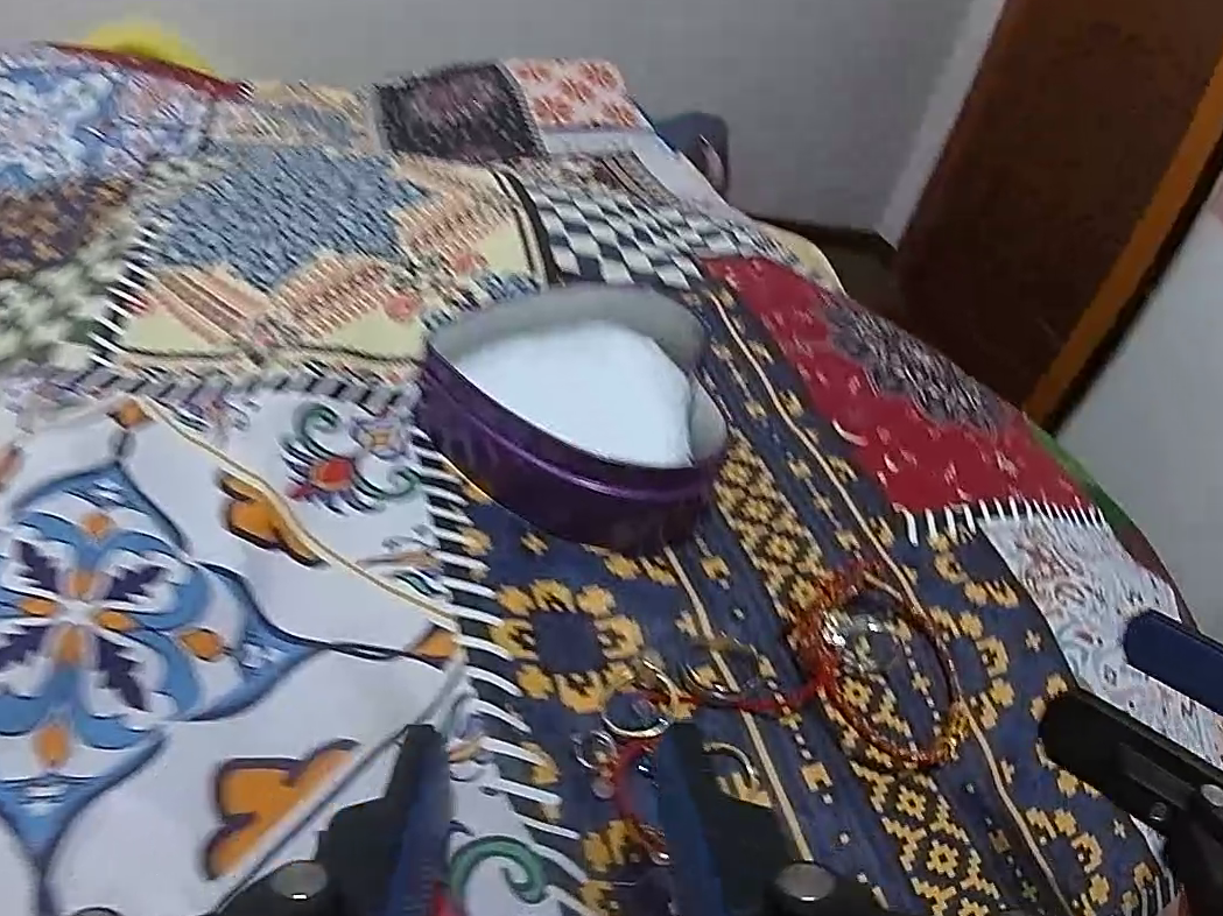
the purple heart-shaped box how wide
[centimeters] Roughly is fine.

9 centimeters

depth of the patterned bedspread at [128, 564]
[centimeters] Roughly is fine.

15 centimeters

